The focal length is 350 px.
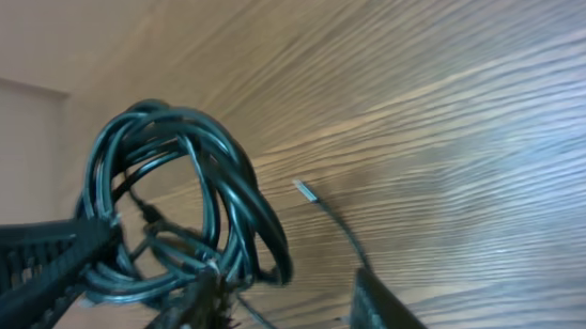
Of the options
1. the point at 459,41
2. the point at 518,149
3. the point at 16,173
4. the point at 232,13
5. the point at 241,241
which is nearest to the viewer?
the point at 241,241

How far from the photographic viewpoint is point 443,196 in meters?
0.28

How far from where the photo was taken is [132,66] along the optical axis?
0.70m

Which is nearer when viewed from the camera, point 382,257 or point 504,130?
point 504,130

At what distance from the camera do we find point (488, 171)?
25.9 centimetres

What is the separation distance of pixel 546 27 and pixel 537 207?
0.13m

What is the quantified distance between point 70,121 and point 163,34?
1.570 ft

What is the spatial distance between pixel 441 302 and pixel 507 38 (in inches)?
8.26

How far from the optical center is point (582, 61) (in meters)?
0.23

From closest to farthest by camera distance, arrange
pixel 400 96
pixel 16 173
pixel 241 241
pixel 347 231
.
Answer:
pixel 241 241
pixel 400 96
pixel 347 231
pixel 16 173

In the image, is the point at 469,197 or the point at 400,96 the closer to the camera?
the point at 469,197

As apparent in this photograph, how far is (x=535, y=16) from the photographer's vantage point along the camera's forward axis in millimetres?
248

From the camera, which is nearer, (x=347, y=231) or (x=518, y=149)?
(x=518, y=149)

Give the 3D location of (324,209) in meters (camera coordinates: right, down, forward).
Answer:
(0.032, 0.046, 0.354)

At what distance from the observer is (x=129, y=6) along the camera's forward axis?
0.66 metres

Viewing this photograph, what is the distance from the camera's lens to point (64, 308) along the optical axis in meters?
0.16

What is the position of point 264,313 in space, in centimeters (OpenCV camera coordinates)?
(-3.2, 16.8, 39.5)

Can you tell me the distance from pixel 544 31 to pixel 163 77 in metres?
0.55

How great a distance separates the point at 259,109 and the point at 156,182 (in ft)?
0.84

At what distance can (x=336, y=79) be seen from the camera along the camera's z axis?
360 millimetres

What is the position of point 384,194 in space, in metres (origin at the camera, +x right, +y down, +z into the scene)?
(0.083, 0.027, 0.313)

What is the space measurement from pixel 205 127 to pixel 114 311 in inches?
25.13

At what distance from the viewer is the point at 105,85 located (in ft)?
2.55
